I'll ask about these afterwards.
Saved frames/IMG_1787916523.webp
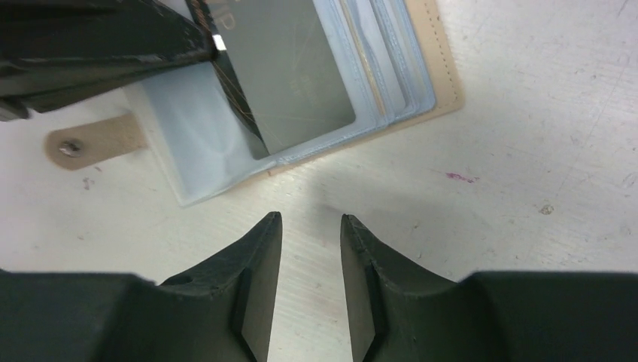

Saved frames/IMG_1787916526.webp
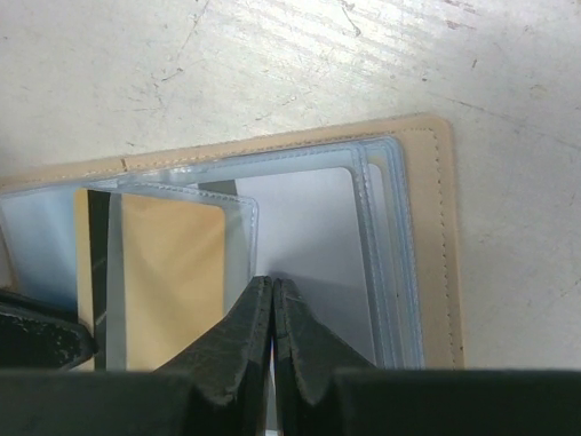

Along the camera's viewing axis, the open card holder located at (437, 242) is 145 mm out.
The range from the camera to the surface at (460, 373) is 33 mm.
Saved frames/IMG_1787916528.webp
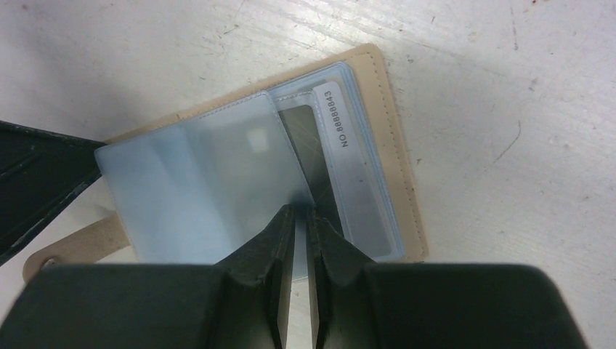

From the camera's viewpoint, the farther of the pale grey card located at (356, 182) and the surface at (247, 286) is the pale grey card located at (356, 182).
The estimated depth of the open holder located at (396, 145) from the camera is 144 mm.
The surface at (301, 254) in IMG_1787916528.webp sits 163 mm from the camera.
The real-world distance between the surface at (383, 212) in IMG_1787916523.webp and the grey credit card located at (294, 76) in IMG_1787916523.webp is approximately 83 mm.
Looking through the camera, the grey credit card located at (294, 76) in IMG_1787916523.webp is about 157 mm away.
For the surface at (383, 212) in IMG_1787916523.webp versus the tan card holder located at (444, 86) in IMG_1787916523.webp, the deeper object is the surface at (383, 212) in IMG_1787916523.webp.
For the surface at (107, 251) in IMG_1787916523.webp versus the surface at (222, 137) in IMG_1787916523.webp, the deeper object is the surface at (107, 251) in IMG_1787916523.webp.
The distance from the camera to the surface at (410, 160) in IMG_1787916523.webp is 161 mm.
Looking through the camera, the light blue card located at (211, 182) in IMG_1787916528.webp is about 160 mm away.
